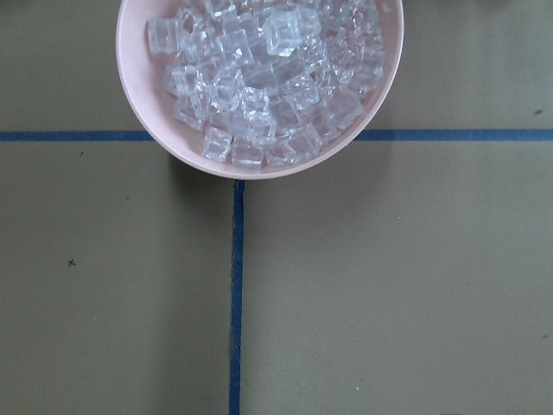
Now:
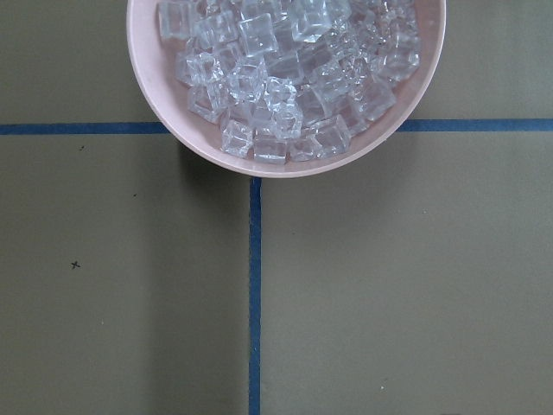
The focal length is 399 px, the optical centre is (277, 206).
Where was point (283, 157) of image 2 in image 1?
[259, 162]
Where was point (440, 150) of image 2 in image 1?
[414, 158]
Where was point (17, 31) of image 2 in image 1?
[27, 48]
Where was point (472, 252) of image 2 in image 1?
[445, 256]
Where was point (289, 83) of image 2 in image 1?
[264, 93]
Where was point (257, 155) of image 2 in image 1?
[235, 160]
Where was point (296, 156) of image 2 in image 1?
[272, 162]
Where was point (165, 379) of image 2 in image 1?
[150, 375]
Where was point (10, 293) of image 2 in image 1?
[10, 288]
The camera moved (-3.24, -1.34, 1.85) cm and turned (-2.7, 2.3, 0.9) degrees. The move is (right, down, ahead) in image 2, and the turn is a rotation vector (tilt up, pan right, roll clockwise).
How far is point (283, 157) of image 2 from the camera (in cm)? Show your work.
In image 1: (259, 162)
Lens distortion: small
Corrected for the turn = (259, 162) rotated by (2.7, -2.3, -0.9) degrees = (242, 143)
Parallax in x = 242 - 283 = -41 px
Pixels from centre = 242 - 277 = -35 px
Depth = (focal length * move right - pixels from centre * move ahead) / parallax = (399 * (-3.24) - (-35) * 1.85) / (-41) = (-1292.76 - (-64.75)) / (-41) = -1228.01 / (-41) = 30.0 cm
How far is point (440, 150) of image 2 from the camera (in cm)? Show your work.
In image 1: (414, 158)
Lens distortion: small
Corrected for the turn = (414, 158) rotated by (2.7, -2.3, -0.9) degrees = (396, 138)
Parallax in x = 396 - 440 = -44 px
Pixels from centre = 396 - 277 = 119 px
Depth = (focal length * move right - pixels from centre * move ahead) / parallax = (399 * (-3.24) - 119 * 1.85) / (-44) = (-1292.76 - 220.15) / (-44) = -1512.91 / (-44) = 34.4 cm
